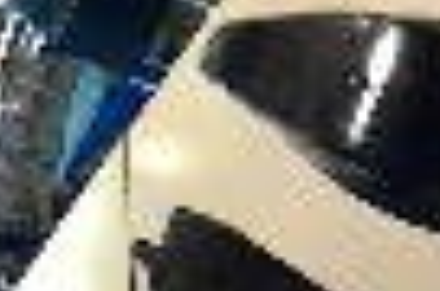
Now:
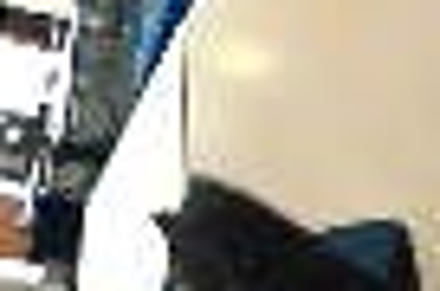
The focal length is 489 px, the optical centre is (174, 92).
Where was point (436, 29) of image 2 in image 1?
hidden
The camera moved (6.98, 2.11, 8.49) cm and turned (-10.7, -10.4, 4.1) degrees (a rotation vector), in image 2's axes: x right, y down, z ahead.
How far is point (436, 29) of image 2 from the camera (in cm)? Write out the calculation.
In image 1: hidden, so can't triangulate
Depth ≈ 31.0 cm
